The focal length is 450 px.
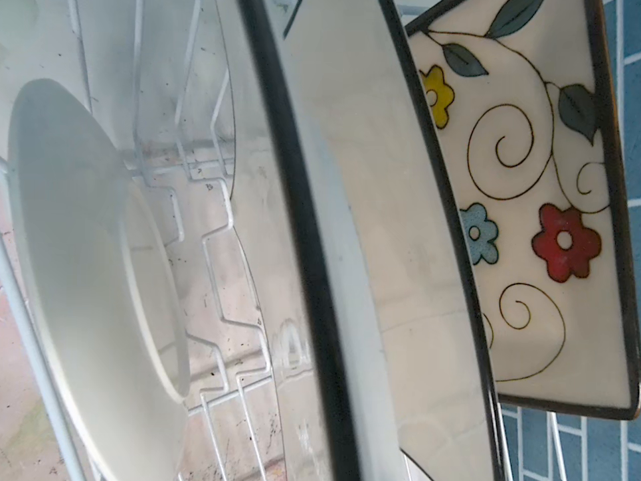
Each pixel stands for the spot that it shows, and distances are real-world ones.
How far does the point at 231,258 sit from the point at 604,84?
0.840 feet

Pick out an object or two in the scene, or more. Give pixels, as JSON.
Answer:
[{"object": "plain white square plate", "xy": [388, 228]}]

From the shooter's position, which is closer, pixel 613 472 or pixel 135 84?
pixel 135 84

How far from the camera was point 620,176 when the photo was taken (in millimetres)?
187

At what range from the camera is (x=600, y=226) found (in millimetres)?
197

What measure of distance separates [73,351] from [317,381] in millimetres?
99

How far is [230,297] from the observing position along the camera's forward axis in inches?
13.48

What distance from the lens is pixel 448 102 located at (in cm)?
26.7

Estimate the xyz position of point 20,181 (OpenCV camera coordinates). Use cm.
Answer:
(-8.8, -1.5, 14.9)

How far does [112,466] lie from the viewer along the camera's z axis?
0.502 ft

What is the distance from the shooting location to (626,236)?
0.19 metres

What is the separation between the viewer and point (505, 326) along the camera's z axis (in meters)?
0.26

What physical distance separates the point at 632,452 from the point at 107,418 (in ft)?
1.49

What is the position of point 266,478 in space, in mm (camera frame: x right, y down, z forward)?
(-41, 176, 341)

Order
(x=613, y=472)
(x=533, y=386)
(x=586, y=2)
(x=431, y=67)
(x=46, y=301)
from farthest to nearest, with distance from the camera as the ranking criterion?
(x=613, y=472)
(x=431, y=67)
(x=533, y=386)
(x=586, y=2)
(x=46, y=301)

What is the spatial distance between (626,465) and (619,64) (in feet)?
1.20

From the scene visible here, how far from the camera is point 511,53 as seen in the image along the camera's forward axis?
0.757 feet

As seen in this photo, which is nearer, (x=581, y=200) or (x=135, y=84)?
(x=581, y=200)
